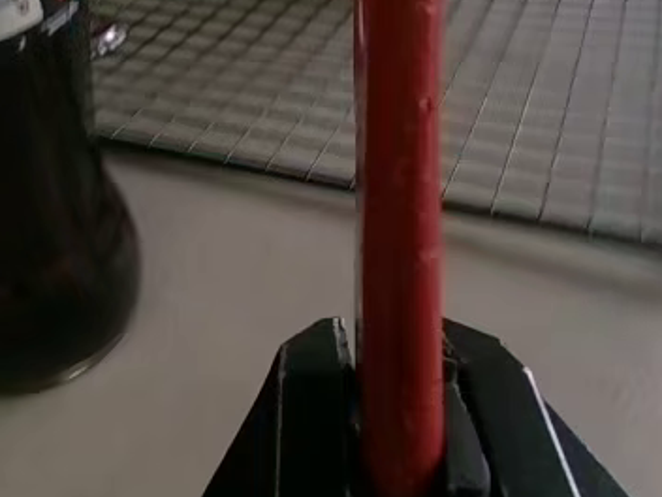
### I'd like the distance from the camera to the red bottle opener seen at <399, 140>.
Close to 5.9 centimetres.

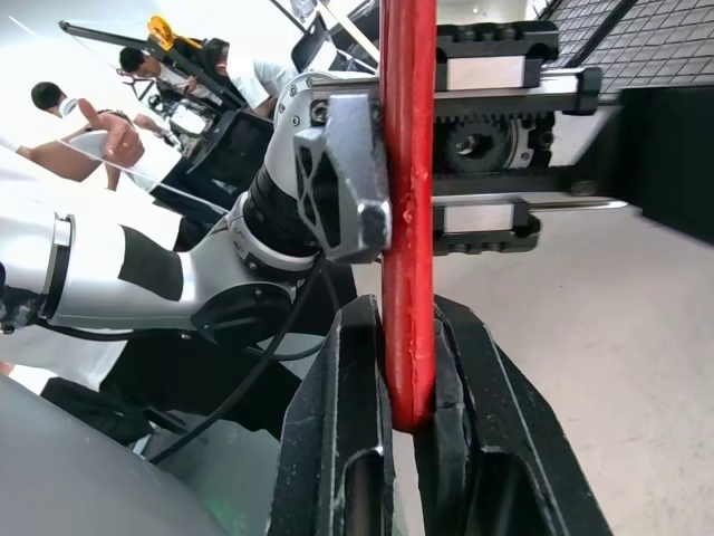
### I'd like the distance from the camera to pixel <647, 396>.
Close to 16.8 centimetres.

